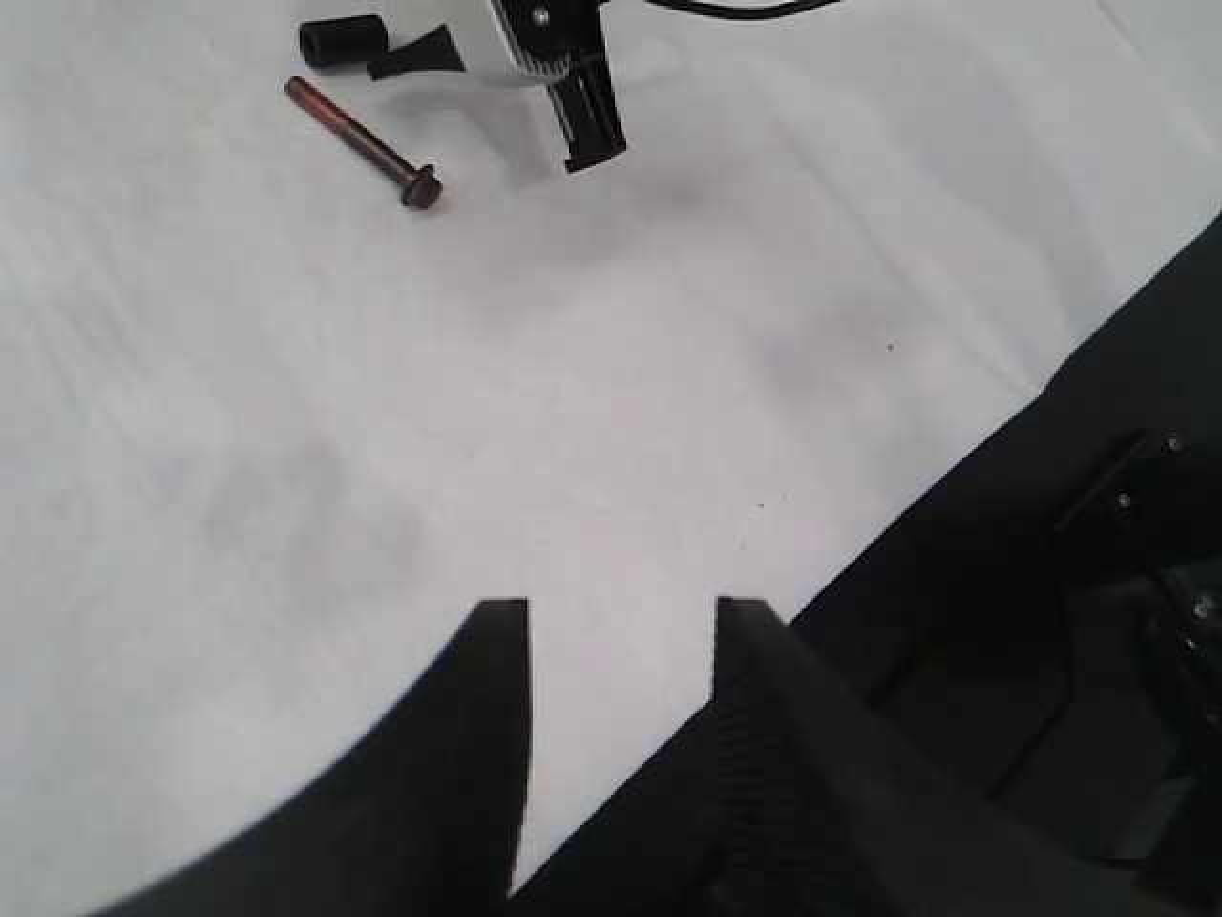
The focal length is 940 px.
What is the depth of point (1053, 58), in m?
0.676
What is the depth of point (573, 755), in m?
0.352
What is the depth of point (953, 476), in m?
0.478
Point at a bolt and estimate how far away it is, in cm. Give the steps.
Location: (417, 182)
Edges: (305, 80), (434, 200)
Apparent size = √((434 − 305)² + (200 − 80)²) = 176 px
Physical size ≈ 6.9 cm
Distance = focal length × physical size ÷ apparent size = 940 × 6.9 ÷ 176 = 36.9 cm
